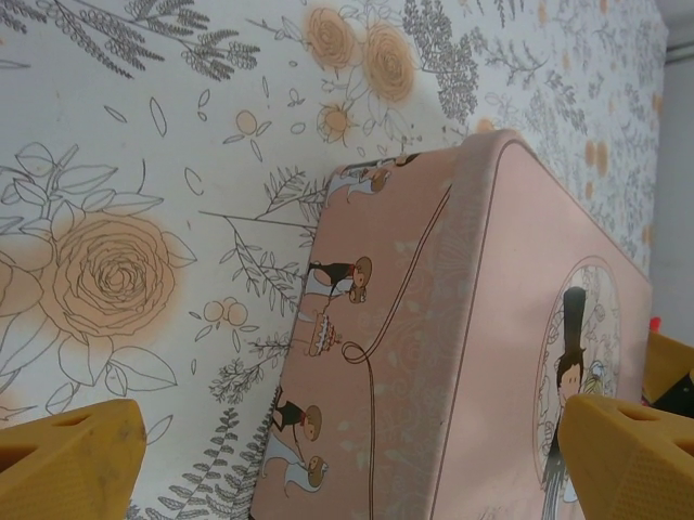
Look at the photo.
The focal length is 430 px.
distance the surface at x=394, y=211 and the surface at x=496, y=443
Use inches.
3.6
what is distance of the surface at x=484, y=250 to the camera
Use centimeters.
13.7
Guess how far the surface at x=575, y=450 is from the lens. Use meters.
0.088
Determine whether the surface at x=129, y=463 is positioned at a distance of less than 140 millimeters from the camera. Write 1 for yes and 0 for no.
1
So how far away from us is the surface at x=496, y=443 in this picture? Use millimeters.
149
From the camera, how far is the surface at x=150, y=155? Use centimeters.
14.8
